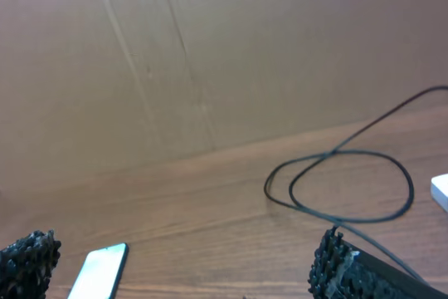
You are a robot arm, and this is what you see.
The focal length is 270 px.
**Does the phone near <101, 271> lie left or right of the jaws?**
Confirmed: left.

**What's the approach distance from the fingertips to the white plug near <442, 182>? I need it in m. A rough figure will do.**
Roughly 0.20 meters ahead of the tips.

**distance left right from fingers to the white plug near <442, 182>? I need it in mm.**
298 millimeters right, approximately.

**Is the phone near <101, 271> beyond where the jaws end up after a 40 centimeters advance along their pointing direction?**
No.

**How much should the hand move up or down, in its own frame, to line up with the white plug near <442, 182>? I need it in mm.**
Move the gripper 96 millimeters down.

